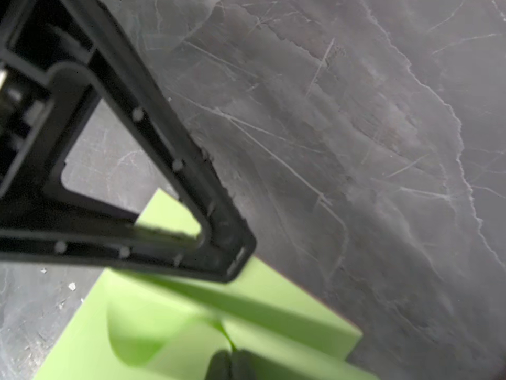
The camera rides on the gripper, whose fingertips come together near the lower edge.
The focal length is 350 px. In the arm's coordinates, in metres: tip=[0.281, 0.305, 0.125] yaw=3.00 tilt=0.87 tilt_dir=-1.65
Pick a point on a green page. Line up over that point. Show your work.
Green page: pixel (244, 314)
Going straight down, the gripper lands at: (236, 352)
Error right in the picture ≈ 0.006 m
Error up in the picture ≈ 0.014 m
Picture right, in the arm's axes = (cos(yaw), sin(yaw)) = (cos(3.00), sin(3.00)) = (-0.990, 0.141)
Picture up, in the arm's axes = (-sin(yaw), cos(yaw)) = (-0.141, -0.990)
Move = error right × picture right + error up × picture up = 0.006 × (-0.990, 0.141) + 0.014 × (-0.141, -0.990) = (-0.008, -0.013) m
Target = tip + move = (0.281, 0.305) + (-0.008, -0.013) = (0.273, 0.292) m
Distance to move = √((-0.008)² + (-0.013)²) = 0.015 m
Already lined up (within 0.02 m)? 0.015 < 0.02, so yes
